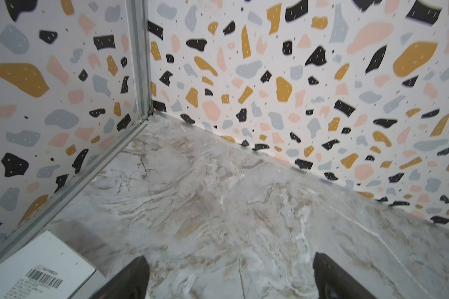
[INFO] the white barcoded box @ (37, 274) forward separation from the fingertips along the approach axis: 7.1 cm.
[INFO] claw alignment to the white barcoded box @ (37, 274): 23.4 cm left; 11.9 cm down.
